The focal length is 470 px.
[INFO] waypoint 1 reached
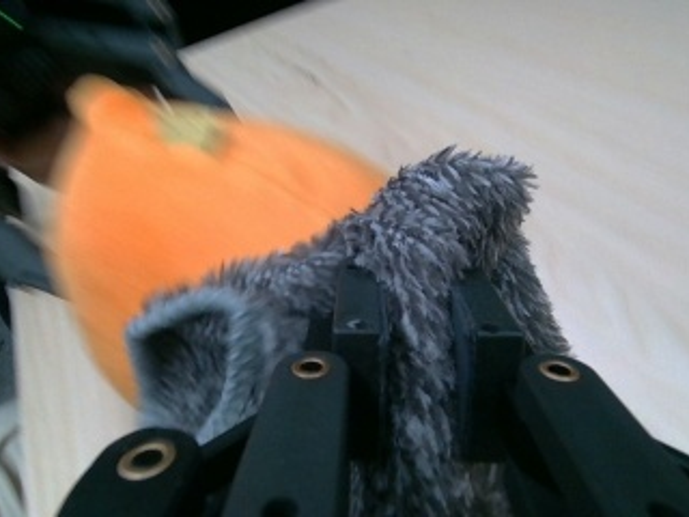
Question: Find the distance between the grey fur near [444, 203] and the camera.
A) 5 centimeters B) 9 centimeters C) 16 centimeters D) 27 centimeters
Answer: B) 9 centimeters

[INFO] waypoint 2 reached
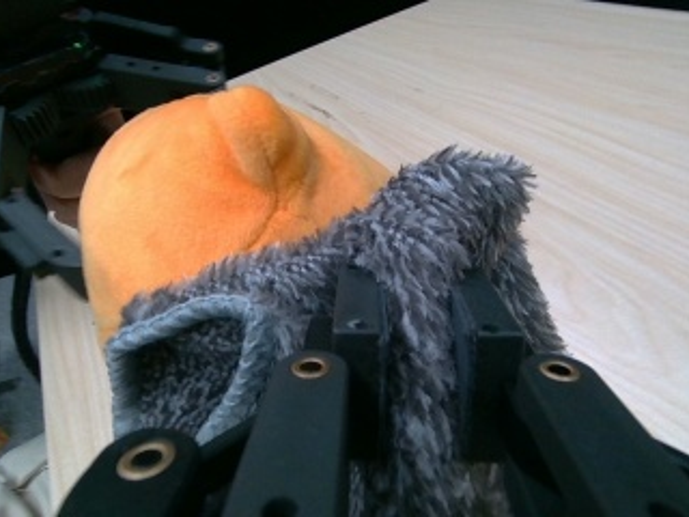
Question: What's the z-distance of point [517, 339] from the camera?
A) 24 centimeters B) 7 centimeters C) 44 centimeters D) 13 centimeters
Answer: B) 7 centimeters

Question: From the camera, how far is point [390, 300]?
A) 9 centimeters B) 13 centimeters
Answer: A) 9 centimeters

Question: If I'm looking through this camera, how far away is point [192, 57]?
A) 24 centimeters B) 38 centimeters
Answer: A) 24 centimeters

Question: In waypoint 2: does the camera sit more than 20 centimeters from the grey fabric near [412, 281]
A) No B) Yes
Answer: A) No

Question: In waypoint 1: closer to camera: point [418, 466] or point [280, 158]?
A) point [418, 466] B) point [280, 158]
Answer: A) point [418, 466]

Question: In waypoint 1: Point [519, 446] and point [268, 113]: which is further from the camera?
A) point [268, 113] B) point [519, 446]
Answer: A) point [268, 113]

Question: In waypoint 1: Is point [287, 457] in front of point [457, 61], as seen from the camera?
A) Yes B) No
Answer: A) Yes

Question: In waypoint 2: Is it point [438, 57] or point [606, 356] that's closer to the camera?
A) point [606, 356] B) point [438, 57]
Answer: A) point [606, 356]

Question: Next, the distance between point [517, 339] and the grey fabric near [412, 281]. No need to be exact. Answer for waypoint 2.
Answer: 2 centimeters

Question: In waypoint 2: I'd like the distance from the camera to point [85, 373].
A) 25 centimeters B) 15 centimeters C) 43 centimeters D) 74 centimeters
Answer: A) 25 centimeters

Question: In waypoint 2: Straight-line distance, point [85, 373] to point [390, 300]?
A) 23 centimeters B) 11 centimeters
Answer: A) 23 centimeters

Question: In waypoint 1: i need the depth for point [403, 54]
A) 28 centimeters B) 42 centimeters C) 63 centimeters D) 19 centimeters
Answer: B) 42 centimeters

